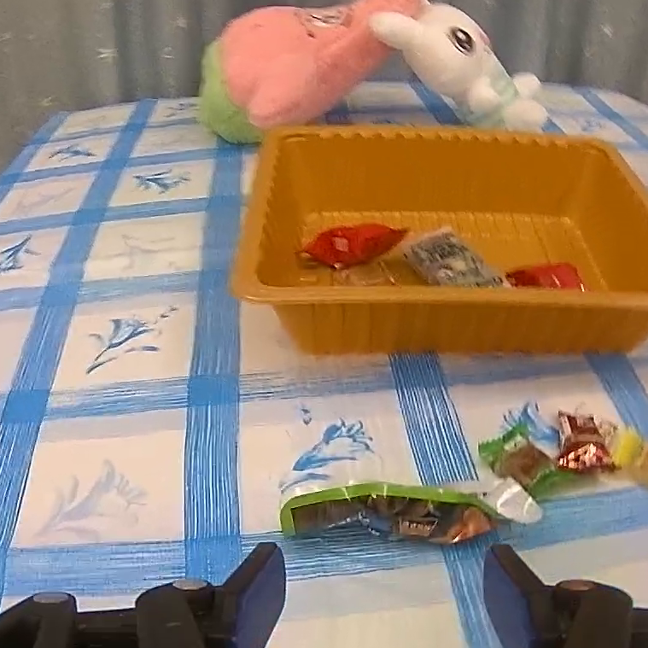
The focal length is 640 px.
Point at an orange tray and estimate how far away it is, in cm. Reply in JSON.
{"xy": [529, 198], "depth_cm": 47.5}
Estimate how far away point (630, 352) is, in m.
0.383
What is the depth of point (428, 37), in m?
0.510
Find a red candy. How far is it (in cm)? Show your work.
Position in the image: (349, 245)
Endpoints: (304, 254), (405, 234)
Span in pixels = sqrt((405 - 304)^2 + (254 - 234)^2) = 103 px
Physical span ≈ 6.7 cm
Distance = focal length * physical span / span in pixels = 640 * 6.7 / 103 = 41.6 cm
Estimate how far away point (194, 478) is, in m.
0.300
